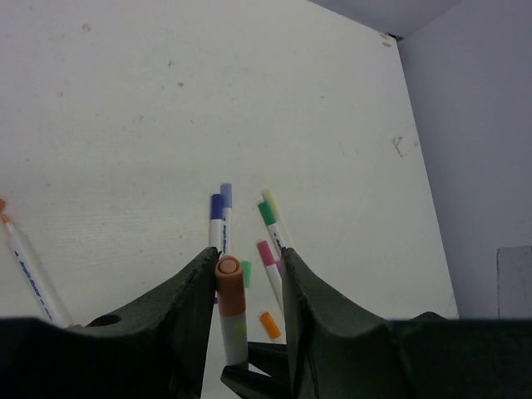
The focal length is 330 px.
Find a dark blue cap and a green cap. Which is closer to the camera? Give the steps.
Dark blue cap: at (217, 199), depth ≈ 37.7 cm
Green cap: at (264, 208), depth ≈ 41.6 cm
Depths: 37.7 < 41.6
Closer to the camera: dark blue cap
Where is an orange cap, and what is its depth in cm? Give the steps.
Location: (274, 332)
Edges: (262, 313), (277, 338)
Span in pixels = √((277 − 262)² + (338 − 313)²) = 29 px
Real span ≈ 3.5 cm
Distance = focal length × real span / span in pixels = 330 × 3.5 / 29 = 39.8 cm
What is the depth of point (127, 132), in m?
0.339
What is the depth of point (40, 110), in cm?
29.6
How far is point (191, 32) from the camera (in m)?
0.413
